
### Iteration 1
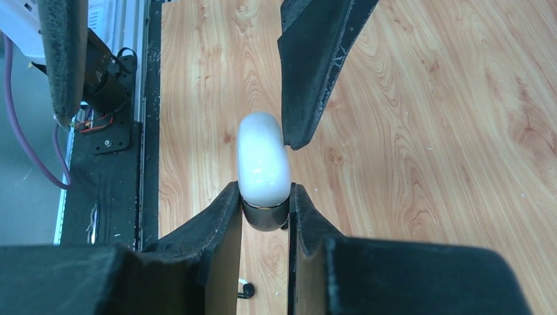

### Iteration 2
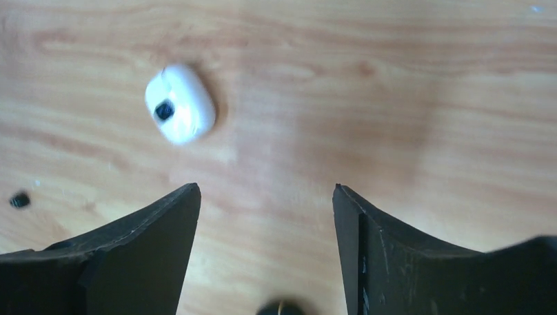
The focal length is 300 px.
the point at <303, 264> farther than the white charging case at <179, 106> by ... 0.03 m
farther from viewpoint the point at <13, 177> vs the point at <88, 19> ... The point at <13, 177>
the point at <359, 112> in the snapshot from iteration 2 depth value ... 0.19 m
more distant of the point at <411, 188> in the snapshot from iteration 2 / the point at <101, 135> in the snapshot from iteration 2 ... The point at <101, 135> in the snapshot from iteration 2
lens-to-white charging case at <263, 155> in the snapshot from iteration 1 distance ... 0.12 m
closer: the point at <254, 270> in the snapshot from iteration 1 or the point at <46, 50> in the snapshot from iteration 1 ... The point at <46, 50> in the snapshot from iteration 1
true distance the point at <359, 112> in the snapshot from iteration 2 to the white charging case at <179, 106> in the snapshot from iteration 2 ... 0.12 m
